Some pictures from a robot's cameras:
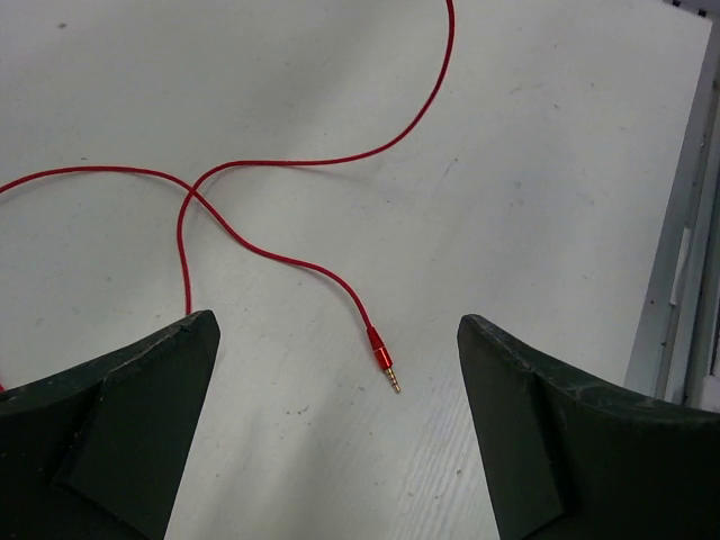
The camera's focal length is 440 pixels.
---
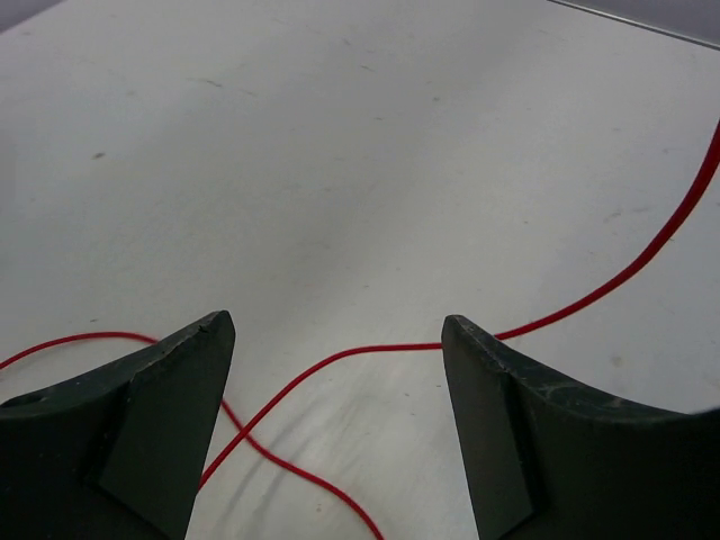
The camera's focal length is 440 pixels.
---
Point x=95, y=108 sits 365 millimetres from the camera.
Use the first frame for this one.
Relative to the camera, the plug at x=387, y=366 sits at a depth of 246 millimetres.
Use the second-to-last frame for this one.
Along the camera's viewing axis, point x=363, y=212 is 297 millimetres out.
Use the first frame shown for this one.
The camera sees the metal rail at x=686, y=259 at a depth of 313 millimetres.
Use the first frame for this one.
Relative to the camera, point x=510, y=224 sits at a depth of 305 millimetres.
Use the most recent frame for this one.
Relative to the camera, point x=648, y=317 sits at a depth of 254 millimetres.
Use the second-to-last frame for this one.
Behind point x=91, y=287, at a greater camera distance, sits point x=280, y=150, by 62 millimetres.
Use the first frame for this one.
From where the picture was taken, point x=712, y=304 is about 295 millimetres away.
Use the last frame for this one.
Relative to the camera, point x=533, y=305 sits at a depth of 260 millimetres.
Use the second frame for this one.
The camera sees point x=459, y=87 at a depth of 365 millimetres.
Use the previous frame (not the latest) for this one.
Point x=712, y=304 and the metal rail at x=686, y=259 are 36 millimetres apart.
